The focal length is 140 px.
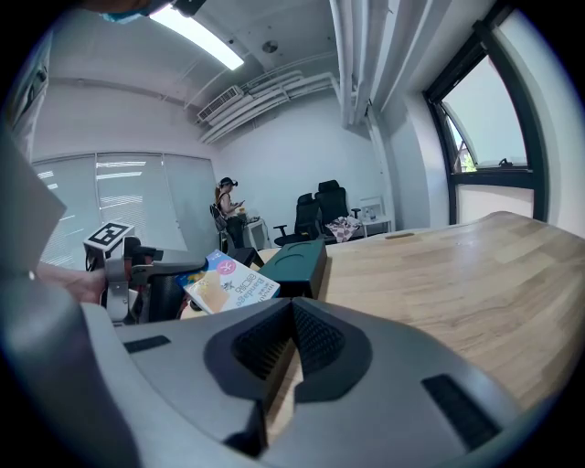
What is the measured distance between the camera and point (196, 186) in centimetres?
236.0

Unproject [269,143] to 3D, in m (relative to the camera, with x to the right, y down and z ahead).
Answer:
(-0.469, -1.718, 2.400)

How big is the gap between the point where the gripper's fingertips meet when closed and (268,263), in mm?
280

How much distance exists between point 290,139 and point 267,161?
0.604 meters

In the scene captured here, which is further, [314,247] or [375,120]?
[375,120]

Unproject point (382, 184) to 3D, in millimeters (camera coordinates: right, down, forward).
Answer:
(1303, -688, 1756)

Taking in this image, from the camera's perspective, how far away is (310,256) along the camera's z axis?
35.1cm

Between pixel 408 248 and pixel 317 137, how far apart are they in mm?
2436

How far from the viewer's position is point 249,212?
2911 mm

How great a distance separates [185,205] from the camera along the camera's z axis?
2118mm

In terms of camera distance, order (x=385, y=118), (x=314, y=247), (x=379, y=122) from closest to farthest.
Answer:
1. (x=314, y=247)
2. (x=385, y=118)
3. (x=379, y=122)

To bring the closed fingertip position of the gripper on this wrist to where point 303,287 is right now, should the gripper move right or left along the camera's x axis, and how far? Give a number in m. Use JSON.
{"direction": "right", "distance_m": 0.027}

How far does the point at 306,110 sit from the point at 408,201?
7.464 feet

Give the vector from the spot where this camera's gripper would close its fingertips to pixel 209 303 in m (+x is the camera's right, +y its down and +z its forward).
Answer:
(-0.103, 0.043, 0.046)

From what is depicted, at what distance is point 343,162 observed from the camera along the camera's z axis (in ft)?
6.894

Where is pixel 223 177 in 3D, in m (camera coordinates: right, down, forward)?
(-1.621, -1.243, 2.890)

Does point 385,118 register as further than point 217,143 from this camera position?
No

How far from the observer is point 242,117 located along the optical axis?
81.04 inches

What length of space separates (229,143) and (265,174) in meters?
1.238

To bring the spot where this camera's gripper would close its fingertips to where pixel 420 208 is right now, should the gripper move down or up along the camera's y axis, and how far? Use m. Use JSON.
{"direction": "up", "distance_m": 0.303}

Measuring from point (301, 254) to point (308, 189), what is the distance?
2.196m

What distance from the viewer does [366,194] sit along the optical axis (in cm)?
211.2

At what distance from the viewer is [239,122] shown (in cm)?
219.3

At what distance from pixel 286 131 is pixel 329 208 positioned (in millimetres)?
1665

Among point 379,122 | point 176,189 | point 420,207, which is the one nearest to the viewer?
point 420,207

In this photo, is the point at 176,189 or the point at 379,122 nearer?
the point at 379,122

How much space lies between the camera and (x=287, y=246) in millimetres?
491
